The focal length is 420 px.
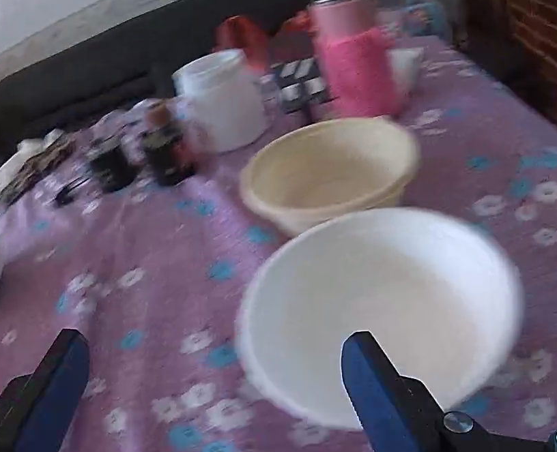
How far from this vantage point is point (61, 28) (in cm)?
154.1

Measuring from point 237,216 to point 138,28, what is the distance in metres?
1.388

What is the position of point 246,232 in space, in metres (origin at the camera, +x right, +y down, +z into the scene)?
(-0.028, 0.005, 0.365)

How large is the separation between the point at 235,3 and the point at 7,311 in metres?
1.355

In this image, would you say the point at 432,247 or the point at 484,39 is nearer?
the point at 432,247

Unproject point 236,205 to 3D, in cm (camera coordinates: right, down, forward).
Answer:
(-3.9, -1.9, 39.5)

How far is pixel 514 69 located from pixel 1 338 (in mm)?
1308

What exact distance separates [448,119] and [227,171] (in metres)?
0.254

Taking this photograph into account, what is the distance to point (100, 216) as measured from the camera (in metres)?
0.467

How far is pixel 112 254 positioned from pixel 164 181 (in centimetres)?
12.1

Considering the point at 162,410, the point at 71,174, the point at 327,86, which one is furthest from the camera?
the point at 71,174

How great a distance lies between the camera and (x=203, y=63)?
497 mm

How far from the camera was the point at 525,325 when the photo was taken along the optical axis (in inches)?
9.11

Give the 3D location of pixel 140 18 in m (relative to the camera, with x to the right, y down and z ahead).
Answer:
(-0.524, -0.831, 1.459)

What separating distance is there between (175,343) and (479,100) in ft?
1.343

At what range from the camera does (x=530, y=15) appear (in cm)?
95.3

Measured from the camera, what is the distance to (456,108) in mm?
432

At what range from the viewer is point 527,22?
39.12 inches

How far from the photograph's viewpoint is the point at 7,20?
1.469 metres

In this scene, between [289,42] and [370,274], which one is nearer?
[370,274]

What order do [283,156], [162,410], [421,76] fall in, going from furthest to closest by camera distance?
[421,76] → [283,156] → [162,410]

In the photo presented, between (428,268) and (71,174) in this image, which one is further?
(71,174)

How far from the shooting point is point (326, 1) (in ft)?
1.291
